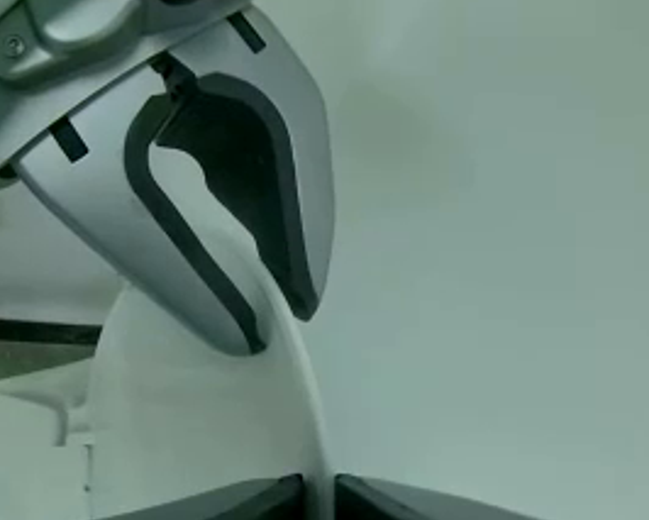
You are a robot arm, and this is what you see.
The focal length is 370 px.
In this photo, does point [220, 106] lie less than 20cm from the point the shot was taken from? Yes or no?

yes

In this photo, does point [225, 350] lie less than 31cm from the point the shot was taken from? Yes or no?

yes

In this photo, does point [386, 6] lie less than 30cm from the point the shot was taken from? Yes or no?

no

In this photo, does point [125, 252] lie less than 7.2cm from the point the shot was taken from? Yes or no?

no

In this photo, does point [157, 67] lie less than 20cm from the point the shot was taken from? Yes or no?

yes

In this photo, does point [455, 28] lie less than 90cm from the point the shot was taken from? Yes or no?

yes

